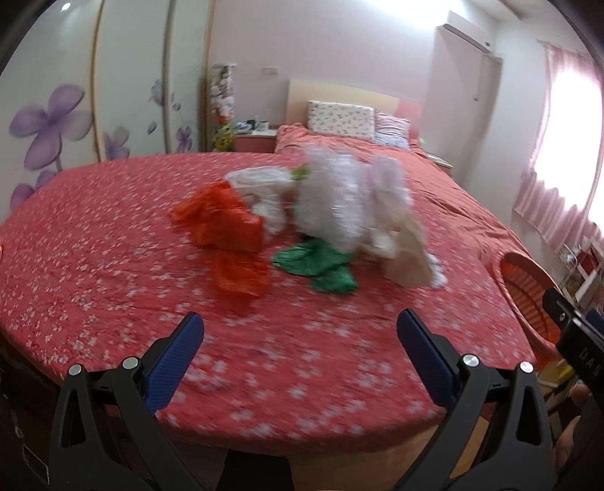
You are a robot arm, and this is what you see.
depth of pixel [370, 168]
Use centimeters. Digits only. 28.2
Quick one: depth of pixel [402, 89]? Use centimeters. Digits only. 201.7
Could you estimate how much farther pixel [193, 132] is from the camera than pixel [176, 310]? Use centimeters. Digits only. 173.7
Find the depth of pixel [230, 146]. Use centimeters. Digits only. 217.7
